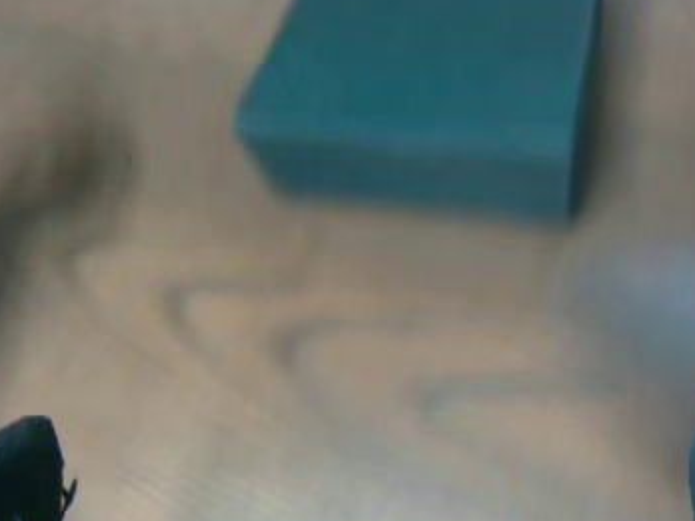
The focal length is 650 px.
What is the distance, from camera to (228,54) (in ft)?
1.86

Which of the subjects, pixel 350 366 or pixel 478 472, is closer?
pixel 478 472

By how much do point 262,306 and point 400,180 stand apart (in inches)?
4.91

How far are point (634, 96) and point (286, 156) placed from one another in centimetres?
23.8

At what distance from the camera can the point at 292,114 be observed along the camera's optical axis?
38.5 cm

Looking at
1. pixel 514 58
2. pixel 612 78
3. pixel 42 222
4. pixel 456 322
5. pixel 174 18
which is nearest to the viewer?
pixel 514 58

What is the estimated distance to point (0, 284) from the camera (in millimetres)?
512

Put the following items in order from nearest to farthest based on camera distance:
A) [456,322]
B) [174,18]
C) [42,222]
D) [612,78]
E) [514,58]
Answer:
[514,58] → [456,322] → [612,78] → [42,222] → [174,18]

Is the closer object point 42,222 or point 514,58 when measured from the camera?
point 514,58

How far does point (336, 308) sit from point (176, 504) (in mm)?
148

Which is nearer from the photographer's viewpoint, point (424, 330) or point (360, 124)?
point (360, 124)

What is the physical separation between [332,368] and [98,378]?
165 millimetres

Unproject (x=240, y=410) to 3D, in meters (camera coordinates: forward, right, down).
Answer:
(0.403, -0.065, 0.091)

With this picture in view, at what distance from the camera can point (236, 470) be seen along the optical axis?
1.266 feet

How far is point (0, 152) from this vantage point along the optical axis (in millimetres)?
593

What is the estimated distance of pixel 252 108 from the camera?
0.40 m

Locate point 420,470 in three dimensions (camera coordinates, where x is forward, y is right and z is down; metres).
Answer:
(0.356, 0.040, 0.113)

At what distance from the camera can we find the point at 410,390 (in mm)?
378

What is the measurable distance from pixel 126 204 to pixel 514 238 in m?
0.30

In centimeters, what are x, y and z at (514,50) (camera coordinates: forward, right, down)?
(36.1, 9.5, -12.0)

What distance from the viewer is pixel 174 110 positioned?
0.55 m

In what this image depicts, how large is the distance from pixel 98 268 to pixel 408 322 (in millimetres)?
244

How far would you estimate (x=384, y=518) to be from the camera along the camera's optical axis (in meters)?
0.35
